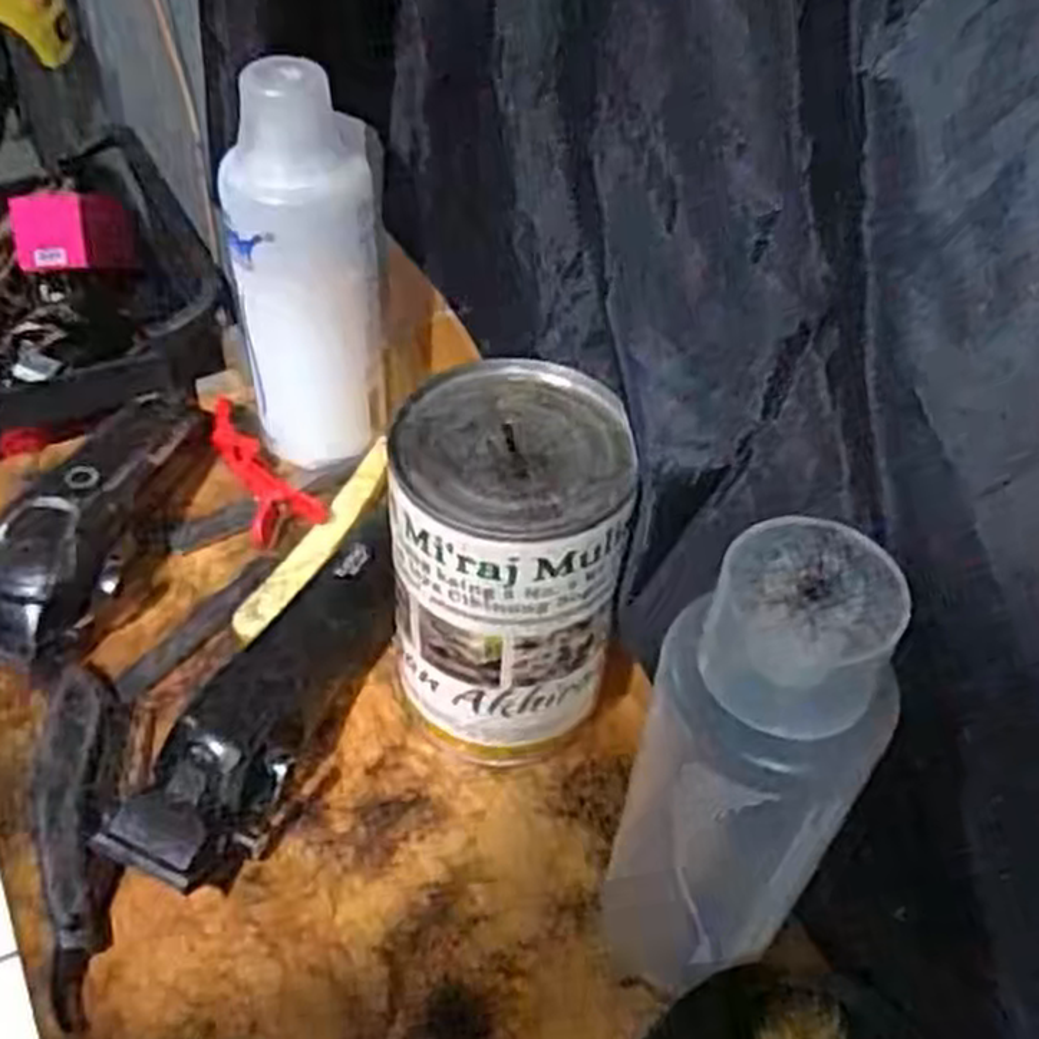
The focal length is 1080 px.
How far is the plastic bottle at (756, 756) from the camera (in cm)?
32.3
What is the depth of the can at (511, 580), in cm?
41.4
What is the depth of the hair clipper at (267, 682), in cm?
42.9
